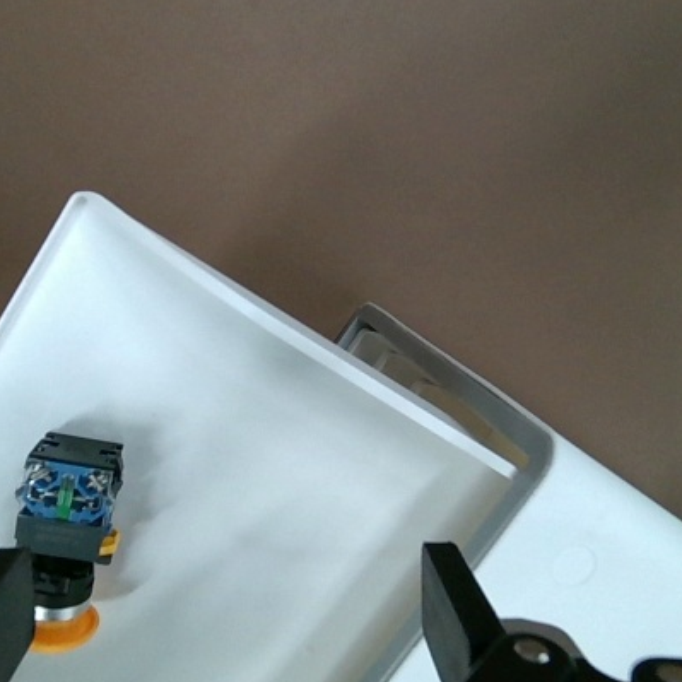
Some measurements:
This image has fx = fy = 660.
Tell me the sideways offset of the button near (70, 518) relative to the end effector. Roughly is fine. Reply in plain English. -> The horizontal offset in the image from the tool tip to the button near (70, 518) is 6 centimetres left.
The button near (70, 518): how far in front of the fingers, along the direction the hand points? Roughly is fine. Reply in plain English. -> The forward offset of the button near (70, 518) from the gripper's fingertips along the approach axis is 8 centimetres.
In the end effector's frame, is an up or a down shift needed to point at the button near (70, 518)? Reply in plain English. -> For pointing at the button near (70, 518), the required vertical shift in the gripper's frame is down.
